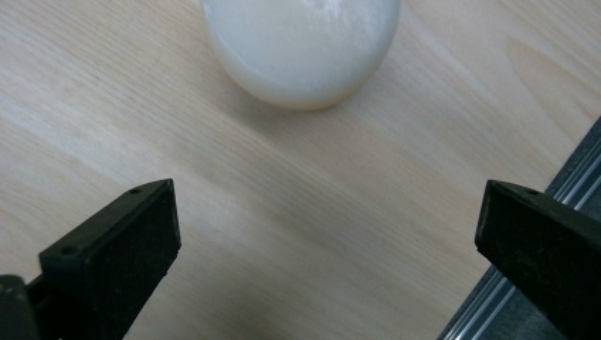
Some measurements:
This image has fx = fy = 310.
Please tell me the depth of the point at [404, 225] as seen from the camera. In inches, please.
5.7 in
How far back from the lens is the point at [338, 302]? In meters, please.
0.149 m
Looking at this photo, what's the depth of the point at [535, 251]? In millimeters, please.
69 mm
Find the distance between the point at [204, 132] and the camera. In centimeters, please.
13.3 cm
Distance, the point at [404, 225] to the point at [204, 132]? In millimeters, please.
101 mm
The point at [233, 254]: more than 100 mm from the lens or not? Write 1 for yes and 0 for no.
1
